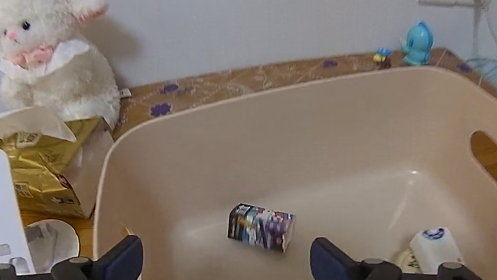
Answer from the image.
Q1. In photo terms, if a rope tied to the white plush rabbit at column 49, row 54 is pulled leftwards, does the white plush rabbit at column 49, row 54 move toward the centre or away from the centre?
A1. away from the centre

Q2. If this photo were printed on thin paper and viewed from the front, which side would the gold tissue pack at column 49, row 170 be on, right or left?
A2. left

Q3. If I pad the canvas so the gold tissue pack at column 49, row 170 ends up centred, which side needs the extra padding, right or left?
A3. left

